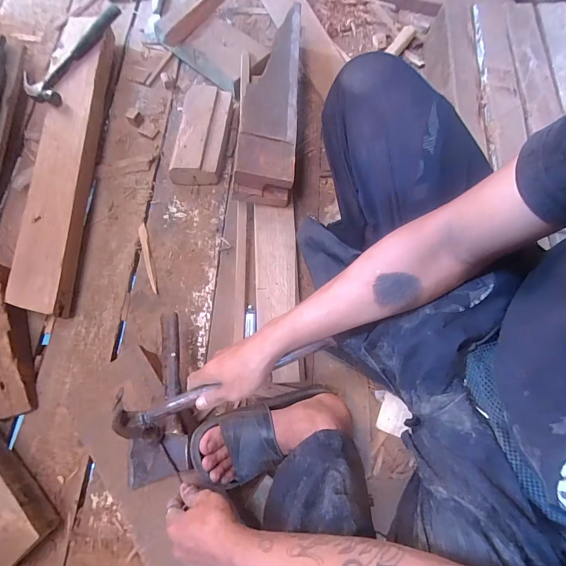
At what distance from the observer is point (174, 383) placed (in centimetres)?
54.1

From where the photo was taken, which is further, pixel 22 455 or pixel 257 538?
pixel 22 455

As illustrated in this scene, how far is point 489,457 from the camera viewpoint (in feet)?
1.018

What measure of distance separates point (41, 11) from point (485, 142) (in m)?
1.247

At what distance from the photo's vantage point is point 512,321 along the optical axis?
0.330 m

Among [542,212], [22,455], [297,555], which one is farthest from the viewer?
[22,455]

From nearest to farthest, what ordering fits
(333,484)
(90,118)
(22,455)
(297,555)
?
(297,555) → (333,484) → (22,455) → (90,118)

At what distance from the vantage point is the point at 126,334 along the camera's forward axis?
670mm

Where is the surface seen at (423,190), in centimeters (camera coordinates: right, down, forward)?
(17.1, -11.3, 41.4)

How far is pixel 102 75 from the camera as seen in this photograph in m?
0.836

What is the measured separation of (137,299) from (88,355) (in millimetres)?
139

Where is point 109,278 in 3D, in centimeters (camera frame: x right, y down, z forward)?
(-36.8, -0.8, 70.1)

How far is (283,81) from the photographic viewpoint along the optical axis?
0.721 m

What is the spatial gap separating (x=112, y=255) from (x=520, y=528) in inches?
30.09

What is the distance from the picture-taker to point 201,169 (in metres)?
0.735

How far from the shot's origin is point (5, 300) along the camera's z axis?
61.9cm

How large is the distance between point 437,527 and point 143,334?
0.570 metres

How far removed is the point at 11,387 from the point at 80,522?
0.262m

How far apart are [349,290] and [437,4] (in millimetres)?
1030

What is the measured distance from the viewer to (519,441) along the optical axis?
0.274m

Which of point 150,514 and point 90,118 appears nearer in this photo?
point 150,514

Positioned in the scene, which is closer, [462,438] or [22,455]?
[462,438]

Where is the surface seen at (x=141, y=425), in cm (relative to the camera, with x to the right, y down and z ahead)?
(-19.4, 19.6, 45.3)
